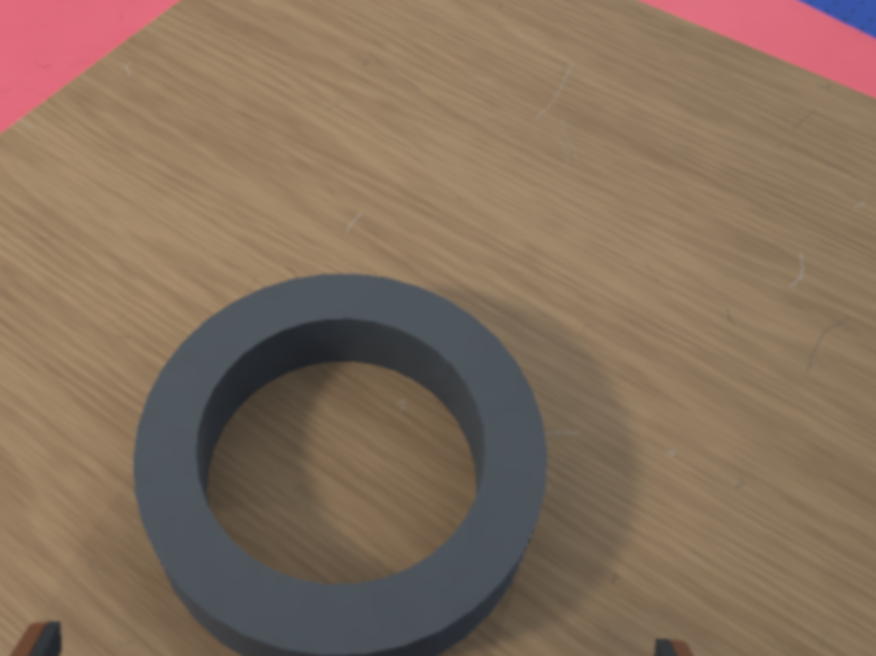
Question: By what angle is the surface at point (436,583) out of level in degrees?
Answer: ~0°.

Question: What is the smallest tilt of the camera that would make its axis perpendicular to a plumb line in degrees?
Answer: ~57°.

